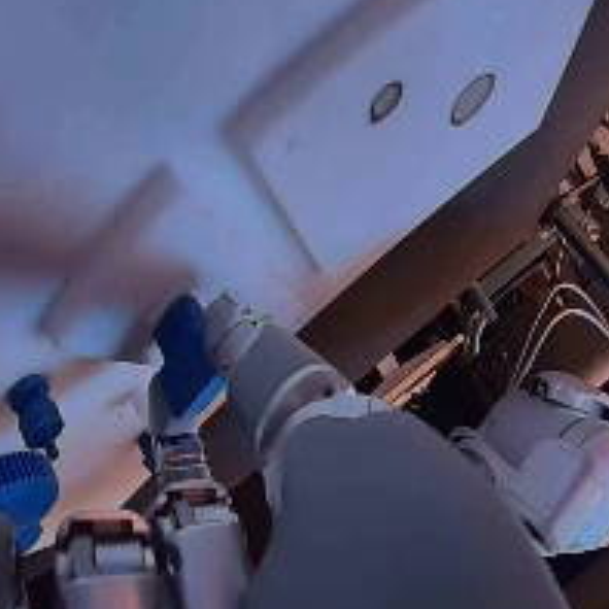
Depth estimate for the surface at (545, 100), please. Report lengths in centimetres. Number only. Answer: 21.1
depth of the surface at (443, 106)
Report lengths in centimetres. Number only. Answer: 14.5
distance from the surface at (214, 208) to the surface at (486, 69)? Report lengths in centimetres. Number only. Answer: 10.5
